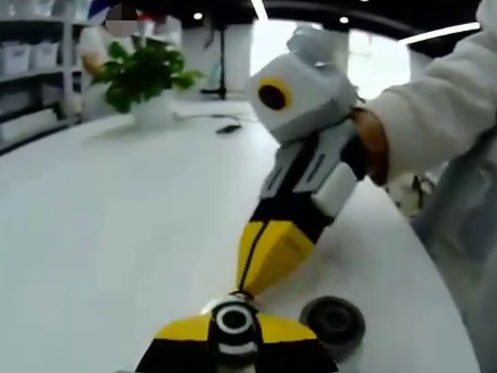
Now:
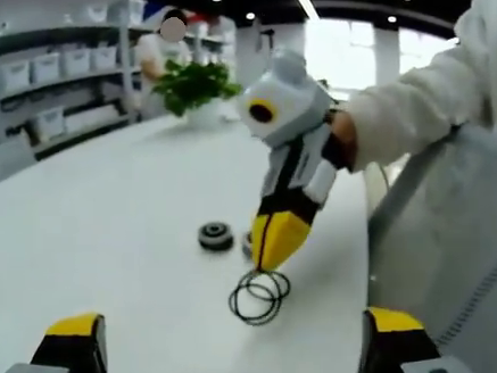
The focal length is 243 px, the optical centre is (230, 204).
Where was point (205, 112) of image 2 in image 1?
[154, 106]
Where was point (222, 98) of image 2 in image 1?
[175, 90]
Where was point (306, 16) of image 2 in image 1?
[255, 16]
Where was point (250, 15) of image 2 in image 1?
[198, 15]
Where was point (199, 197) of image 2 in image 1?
[169, 229]
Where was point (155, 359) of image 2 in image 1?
out of view
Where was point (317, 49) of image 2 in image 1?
[264, 50]
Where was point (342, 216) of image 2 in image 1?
[394, 243]
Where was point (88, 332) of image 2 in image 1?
on the gripper
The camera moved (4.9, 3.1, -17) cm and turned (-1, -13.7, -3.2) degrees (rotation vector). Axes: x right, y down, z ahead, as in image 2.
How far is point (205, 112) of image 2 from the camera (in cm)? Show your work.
Match in image 1: (154, 106)
Lens distortion: too large to triangulate
Depth by eye ≈ 91.5 cm
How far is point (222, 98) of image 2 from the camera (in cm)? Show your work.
Match in image 1: (175, 90)
Lens distortion: too large to triangulate
Depth by eye ≈ 91.7 cm
